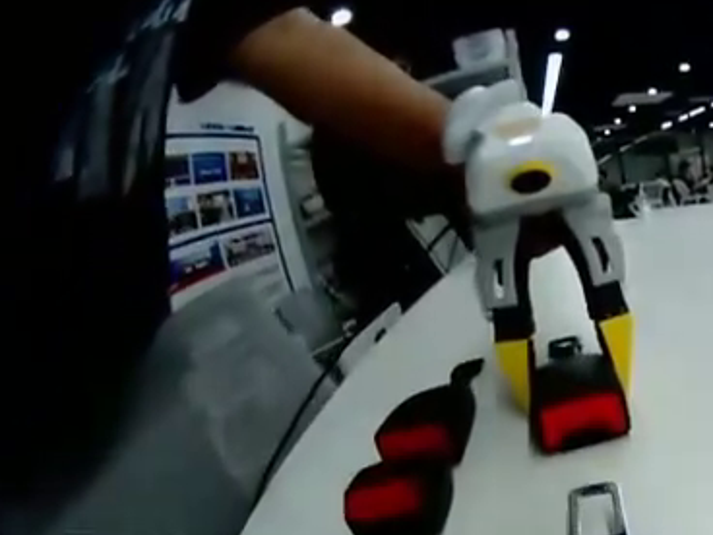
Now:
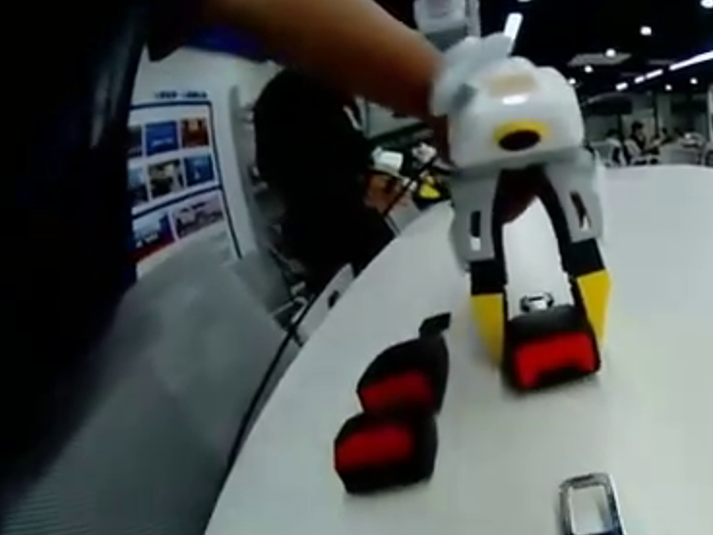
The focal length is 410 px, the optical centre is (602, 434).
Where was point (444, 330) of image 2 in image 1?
[475, 376]
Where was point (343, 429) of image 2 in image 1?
[356, 479]
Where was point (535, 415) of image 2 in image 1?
[553, 471]
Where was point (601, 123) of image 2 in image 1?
[649, 163]
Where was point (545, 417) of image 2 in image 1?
[562, 474]
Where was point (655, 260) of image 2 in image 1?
[694, 303]
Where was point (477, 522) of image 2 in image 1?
out of view
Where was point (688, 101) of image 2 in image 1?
out of view
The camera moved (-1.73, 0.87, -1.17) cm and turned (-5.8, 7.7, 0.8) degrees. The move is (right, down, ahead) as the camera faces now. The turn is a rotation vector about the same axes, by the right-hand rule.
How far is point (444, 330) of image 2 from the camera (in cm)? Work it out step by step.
In image 1: (475, 376)
Lens distortion: too large to triangulate
Depth by eye ~ 32.0 cm
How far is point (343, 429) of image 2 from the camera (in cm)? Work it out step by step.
In image 1: (356, 479)
Lens distortion: too large to triangulate
Depth by eye ~ 17.2 cm
